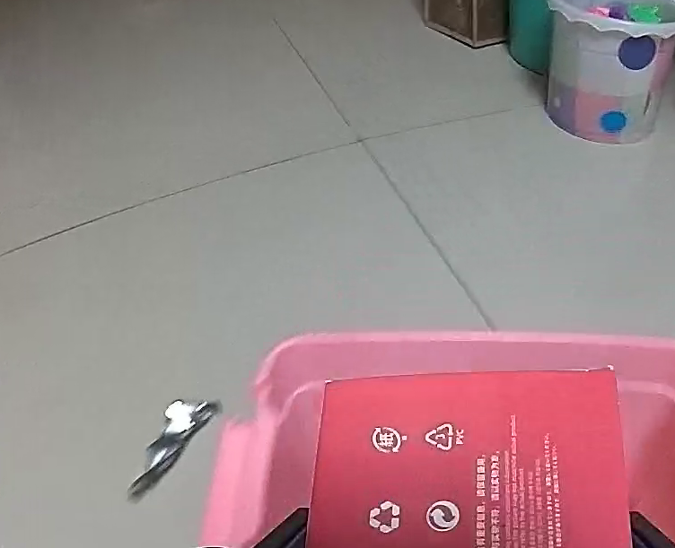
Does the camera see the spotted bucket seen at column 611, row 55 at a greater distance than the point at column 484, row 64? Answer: No.
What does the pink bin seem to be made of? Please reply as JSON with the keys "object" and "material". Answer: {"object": "pink bin", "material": "plastic"}
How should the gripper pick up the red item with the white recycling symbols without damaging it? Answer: grip its sides gently, without crushing it
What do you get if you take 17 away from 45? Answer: 28
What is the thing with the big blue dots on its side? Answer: a small bucket or bin
